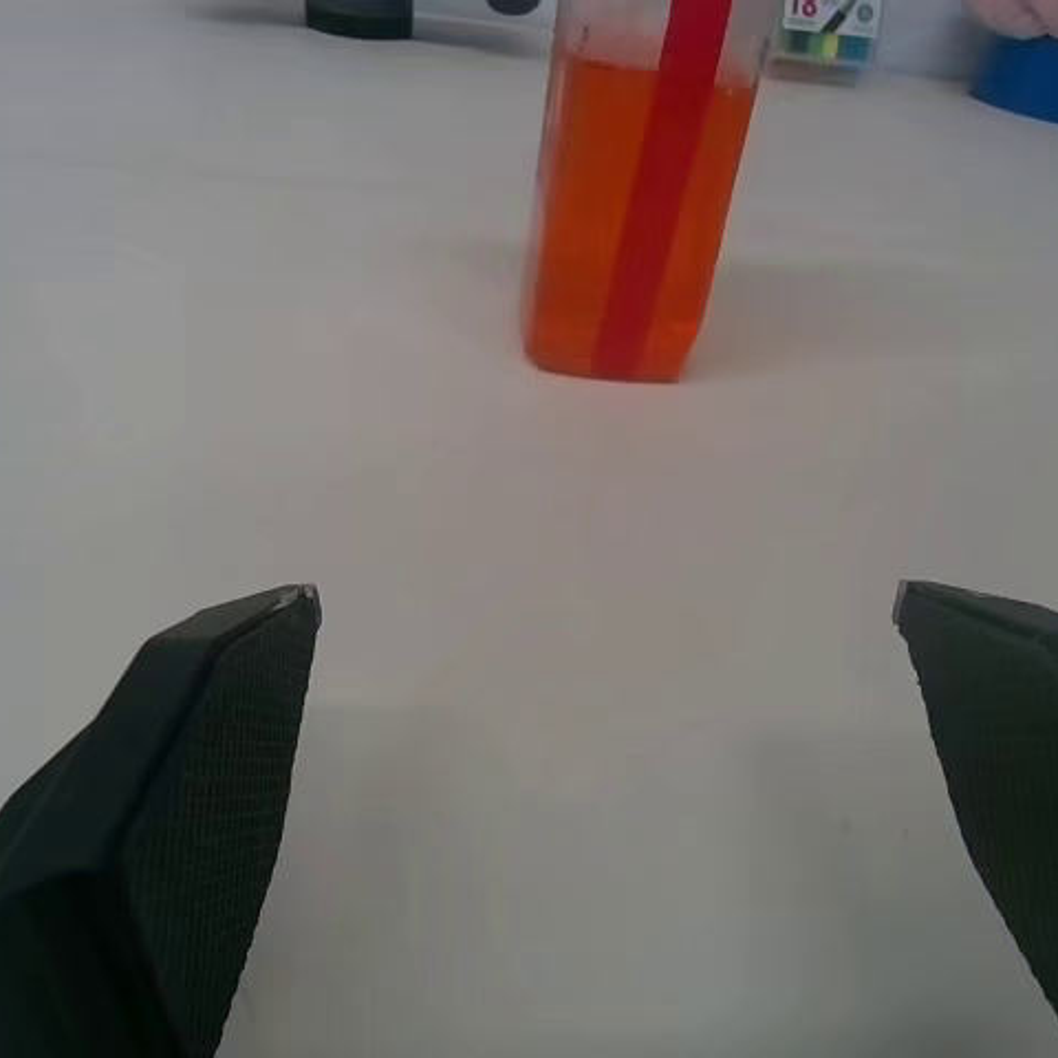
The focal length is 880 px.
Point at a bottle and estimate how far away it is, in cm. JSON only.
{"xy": [653, 82], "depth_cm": 17.3}
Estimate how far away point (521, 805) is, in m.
0.113
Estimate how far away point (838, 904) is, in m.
0.104
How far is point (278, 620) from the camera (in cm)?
8.9
